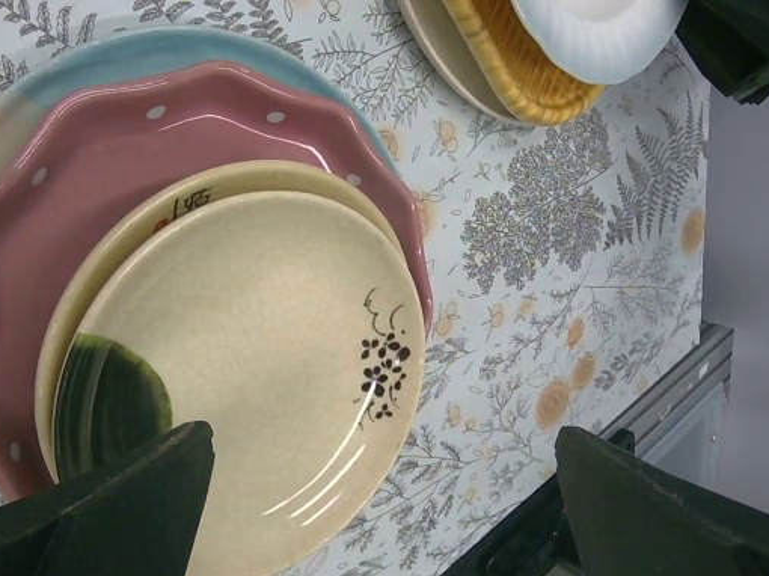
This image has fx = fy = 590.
Operator: Left or right of the gripper: the white plate at 602,41?
Robot: right
Operator: Tell me whether the jaws would still fall short of the cream plate at 234,180 once pushed 3.3cm along their axis. Yes or no?
Robot: yes
Operator: Tell me the sideways distance I'd have to cover to line up with the cream plate at 234,180.
Robot: 4.6cm to the left
Operator: How far must the end effector move forward until its tips are level with the white plate at 602,41?
Robot: 22.5cm
